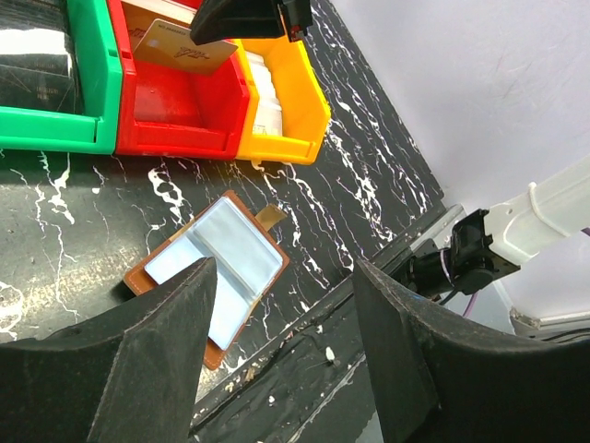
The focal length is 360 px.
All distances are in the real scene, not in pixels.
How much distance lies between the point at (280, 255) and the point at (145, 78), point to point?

About 23.6 centimetres.

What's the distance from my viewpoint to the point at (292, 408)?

Roughly 34.9 centimetres.

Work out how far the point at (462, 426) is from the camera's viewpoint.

Roughly 6.3 centimetres.

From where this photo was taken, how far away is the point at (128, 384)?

Estimated at 6.8 centimetres.

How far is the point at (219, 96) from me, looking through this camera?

Its depth is about 37.6 centimetres.

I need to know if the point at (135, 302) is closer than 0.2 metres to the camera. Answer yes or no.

yes

